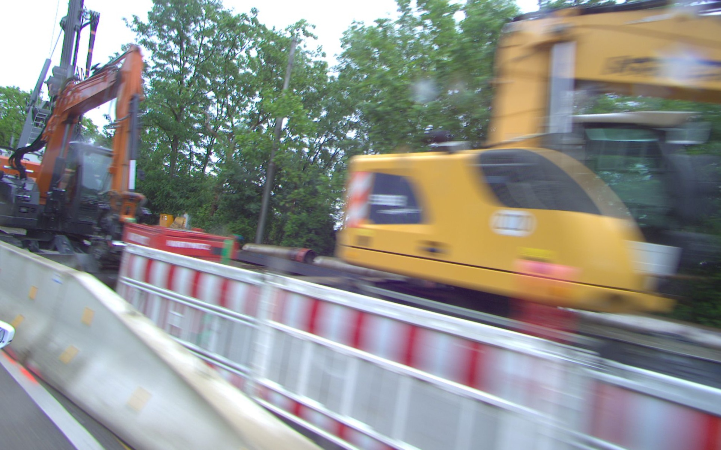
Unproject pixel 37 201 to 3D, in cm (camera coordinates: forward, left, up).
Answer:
(727, 637, 64)

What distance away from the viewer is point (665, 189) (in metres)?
4.05

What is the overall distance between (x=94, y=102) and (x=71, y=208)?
2331mm

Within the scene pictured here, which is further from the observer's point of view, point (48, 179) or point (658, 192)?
point (48, 179)

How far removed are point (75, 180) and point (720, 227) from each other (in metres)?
10.2

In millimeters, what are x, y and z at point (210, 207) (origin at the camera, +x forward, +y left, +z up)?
(19914, 8162, 1426)

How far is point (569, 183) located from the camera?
9.10 ft

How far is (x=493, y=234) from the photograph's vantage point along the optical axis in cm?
289

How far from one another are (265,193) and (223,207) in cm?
311

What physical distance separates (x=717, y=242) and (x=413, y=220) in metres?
1.99

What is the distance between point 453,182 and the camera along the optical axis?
315 centimetres

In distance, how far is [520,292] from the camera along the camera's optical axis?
2.71 m

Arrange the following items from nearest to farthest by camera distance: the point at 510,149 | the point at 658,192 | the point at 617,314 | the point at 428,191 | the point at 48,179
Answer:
the point at 617,314
the point at 510,149
the point at 428,191
the point at 658,192
the point at 48,179

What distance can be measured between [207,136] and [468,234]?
81.4 ft

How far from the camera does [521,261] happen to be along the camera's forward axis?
275 cm

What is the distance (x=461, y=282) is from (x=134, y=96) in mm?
5733

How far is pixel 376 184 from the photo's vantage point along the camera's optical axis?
143 inches

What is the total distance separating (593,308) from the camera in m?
2.50

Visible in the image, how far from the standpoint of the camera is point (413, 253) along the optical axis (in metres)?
3.31

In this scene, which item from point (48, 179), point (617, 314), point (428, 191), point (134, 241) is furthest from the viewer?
point (48, 179)

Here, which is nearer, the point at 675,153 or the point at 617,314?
the point at 617,314

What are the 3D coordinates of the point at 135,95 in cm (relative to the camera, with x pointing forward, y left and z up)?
(581, 356, 212)
